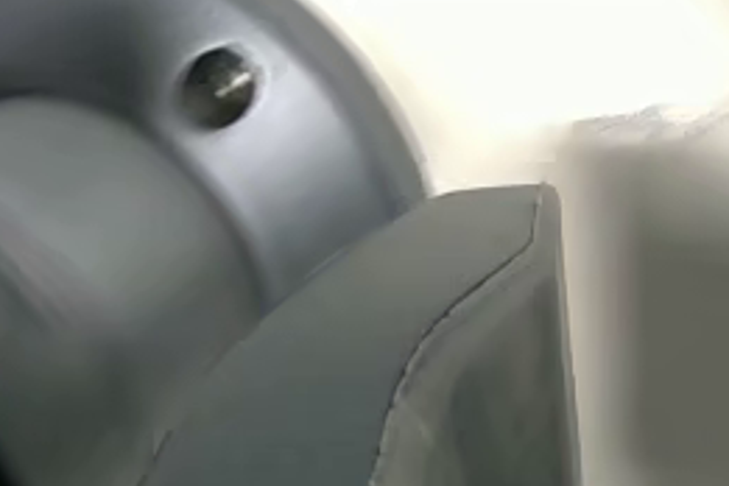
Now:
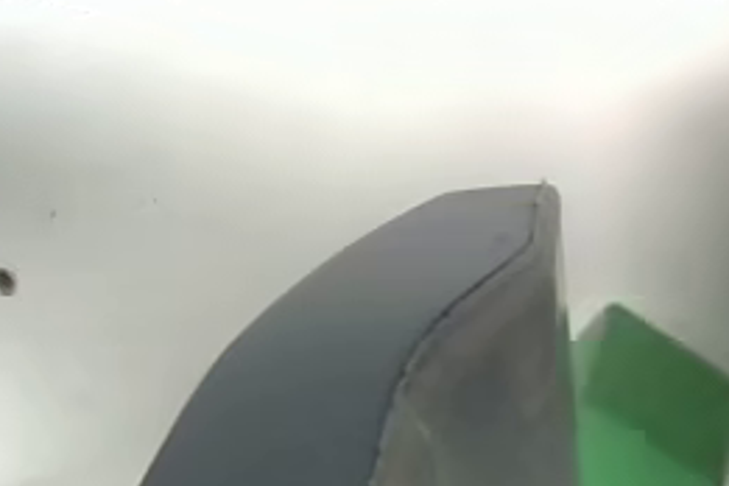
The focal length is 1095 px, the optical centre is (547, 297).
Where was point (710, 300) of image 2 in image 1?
out of view
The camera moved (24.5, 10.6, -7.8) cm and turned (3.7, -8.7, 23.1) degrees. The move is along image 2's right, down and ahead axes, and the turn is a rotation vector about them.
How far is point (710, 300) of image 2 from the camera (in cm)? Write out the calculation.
Same point in image 1: out of view, so can't triangulate
Depth ≈ 26.5 cm
